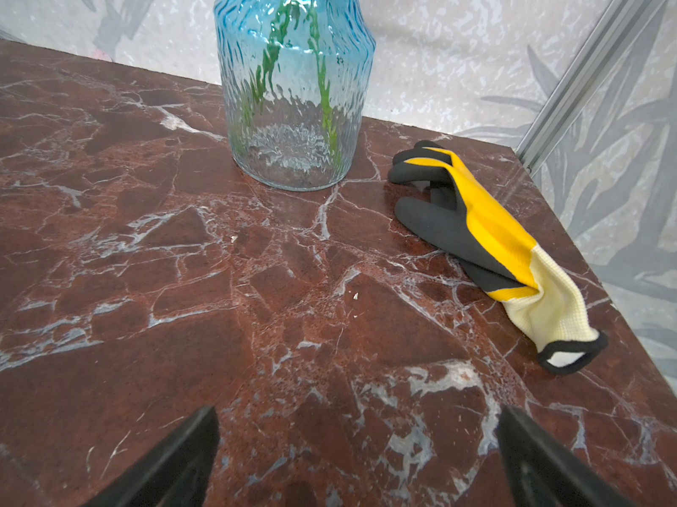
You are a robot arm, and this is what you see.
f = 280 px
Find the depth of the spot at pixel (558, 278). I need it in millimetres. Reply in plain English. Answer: The depth of the spot at pixel (558, 278) is 172 mm.
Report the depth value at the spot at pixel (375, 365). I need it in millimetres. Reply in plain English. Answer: Seen from the camera, the spot at pixel (375, 365) lies at a depth of 182 mm.
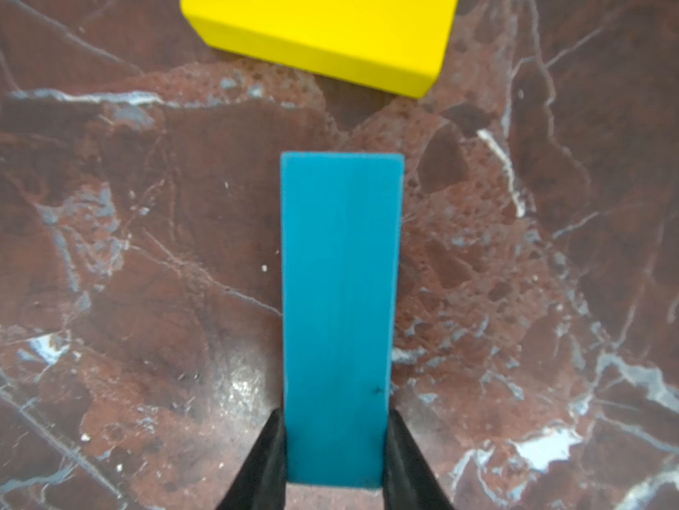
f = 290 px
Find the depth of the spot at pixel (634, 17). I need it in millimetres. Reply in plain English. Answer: The depth of the spot at pixel (634, 17) is 78 mm.
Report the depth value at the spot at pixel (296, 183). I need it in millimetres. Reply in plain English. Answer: Seen from the camera, the spot at pixel (296, 183) lies at a depth of 69 mm.
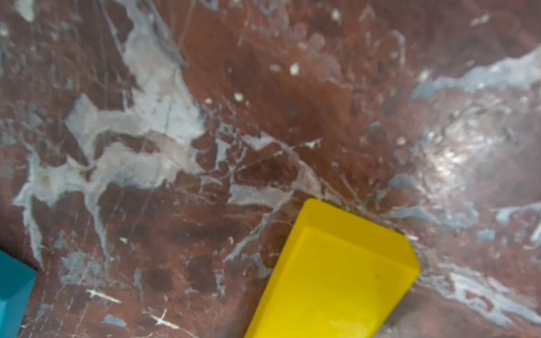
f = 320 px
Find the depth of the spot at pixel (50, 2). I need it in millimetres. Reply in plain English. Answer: The depth of the spot at pixel (50, 2) is 79 mm.
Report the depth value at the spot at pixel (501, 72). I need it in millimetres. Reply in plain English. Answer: Seen from the camera, the spot at pixel (501, 72) lies at a depth of 71 mm.
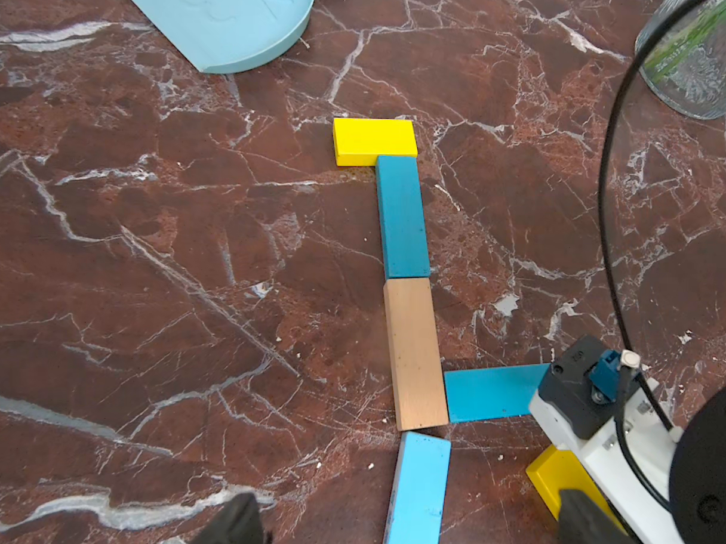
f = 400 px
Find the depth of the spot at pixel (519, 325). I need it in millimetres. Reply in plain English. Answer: The depth of the spot at pixel (519, 325) is 284 mm.
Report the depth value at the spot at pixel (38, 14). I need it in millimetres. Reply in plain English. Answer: Seen from the camera, the spot at pixel (38, 14) lies at a depth of 316 mm.
